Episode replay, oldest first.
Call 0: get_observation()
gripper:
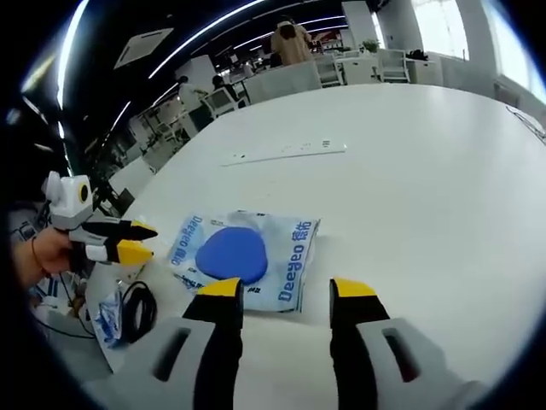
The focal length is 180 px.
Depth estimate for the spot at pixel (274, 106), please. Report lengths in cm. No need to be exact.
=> 72 cm
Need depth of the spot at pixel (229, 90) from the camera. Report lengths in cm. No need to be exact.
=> 233 cm
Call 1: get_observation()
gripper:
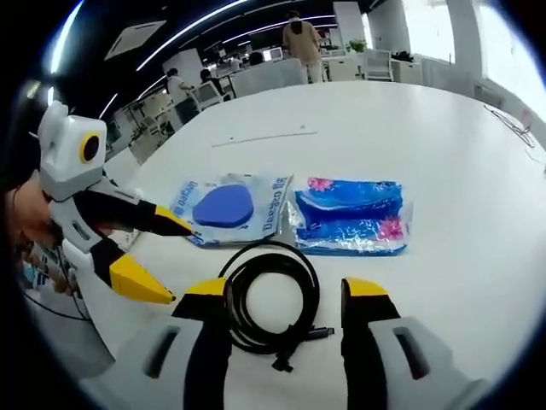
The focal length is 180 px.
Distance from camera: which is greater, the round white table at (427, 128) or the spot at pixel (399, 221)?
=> The round white table at (427, 128)
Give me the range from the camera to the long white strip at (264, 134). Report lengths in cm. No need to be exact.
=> 44 cm
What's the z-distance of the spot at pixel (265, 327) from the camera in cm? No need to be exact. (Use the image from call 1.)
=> 14 cm
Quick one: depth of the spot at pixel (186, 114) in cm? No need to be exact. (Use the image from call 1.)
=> 308 cm
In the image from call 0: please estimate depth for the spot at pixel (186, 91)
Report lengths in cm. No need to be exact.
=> 276 cm
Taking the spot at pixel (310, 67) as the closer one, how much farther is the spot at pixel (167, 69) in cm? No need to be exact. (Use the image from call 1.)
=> 136 cm
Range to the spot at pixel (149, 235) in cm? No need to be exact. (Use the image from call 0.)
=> 22 cm
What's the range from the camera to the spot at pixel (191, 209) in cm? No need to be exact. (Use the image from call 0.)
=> 34 cm
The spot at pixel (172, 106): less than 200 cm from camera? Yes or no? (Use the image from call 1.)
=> No
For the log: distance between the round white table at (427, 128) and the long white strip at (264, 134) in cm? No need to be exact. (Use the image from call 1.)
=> 42 cm
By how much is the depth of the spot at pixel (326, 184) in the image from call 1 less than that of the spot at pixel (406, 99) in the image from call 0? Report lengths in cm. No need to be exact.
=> 18 cm
